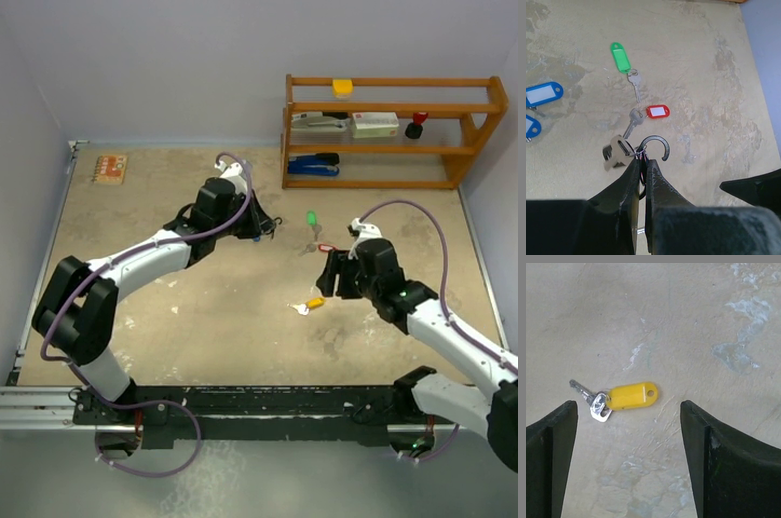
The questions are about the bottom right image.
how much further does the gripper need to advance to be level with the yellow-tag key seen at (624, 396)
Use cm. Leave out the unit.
5
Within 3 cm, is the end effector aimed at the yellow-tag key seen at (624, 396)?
nope
